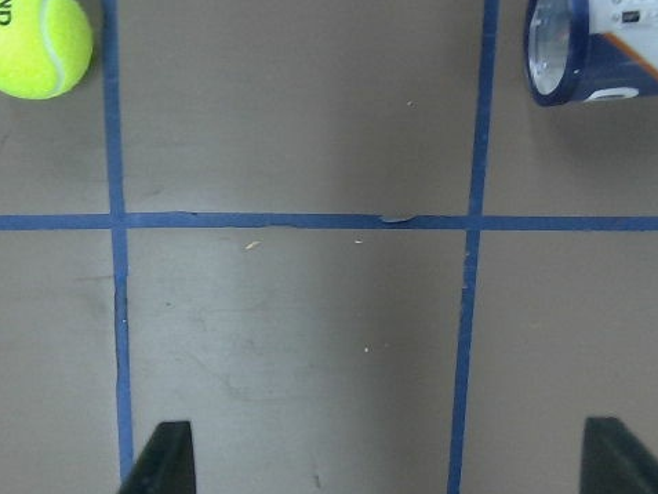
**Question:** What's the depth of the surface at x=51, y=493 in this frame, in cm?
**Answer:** 46.4cm

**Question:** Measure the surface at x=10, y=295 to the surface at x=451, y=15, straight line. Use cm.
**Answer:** 34.5cm

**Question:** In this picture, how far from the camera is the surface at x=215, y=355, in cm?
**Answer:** 45.1cm

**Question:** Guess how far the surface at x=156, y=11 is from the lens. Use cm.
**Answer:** 40.9cm

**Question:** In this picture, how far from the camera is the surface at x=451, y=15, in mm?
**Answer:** 418mm

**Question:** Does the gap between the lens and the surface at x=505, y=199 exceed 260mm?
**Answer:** yes

